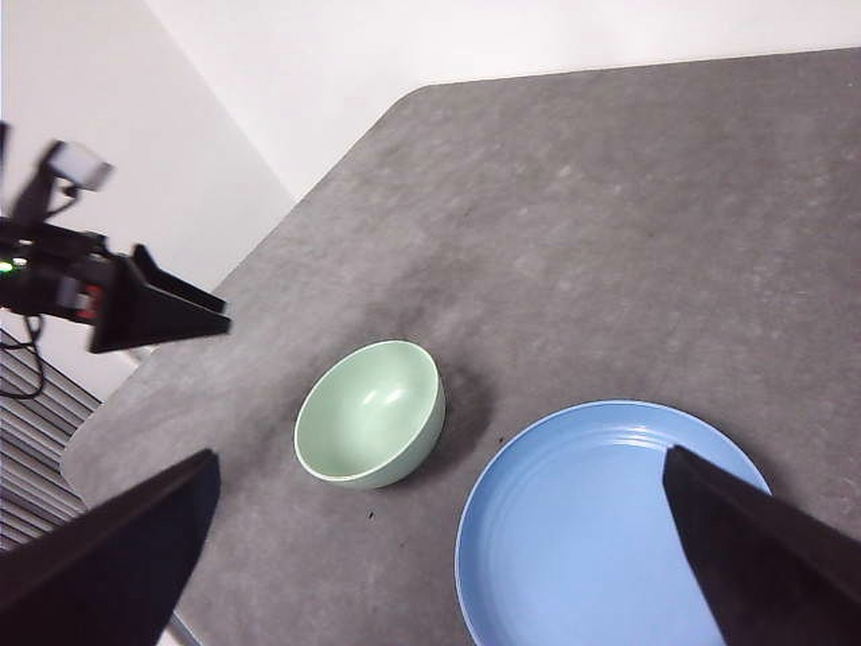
The straight-line distance between the gripper tips and the green bowl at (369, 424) is forty-four centimetres.
Straight-line range from the fingertips to the blue plate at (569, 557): thirty-one centimetres.
